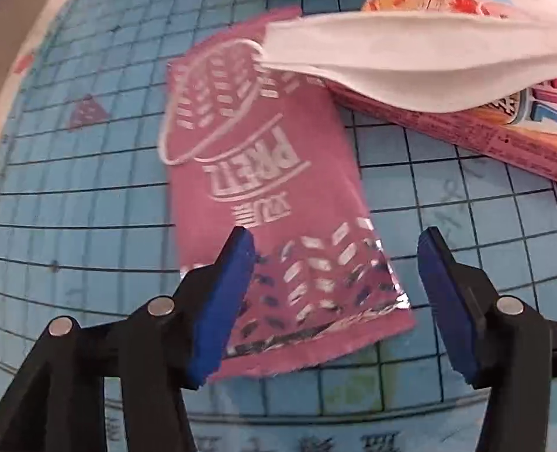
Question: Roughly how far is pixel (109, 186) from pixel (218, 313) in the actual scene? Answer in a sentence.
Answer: In the real scene, pixel (109, 186) and pixel (218, 313) are separated by 0.108m, point to point.

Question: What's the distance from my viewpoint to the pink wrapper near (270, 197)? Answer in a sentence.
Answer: In camera coordinates, the pink wrapper near (270, 197) has a depth of 0.140m.

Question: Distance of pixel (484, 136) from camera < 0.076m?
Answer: no

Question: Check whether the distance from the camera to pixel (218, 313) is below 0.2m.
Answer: yes

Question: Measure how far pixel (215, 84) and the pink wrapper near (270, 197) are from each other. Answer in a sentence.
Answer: Taking depth into account, pixel (215, 84) and the pink wrapper near (270, 197) are 0.063m apart.

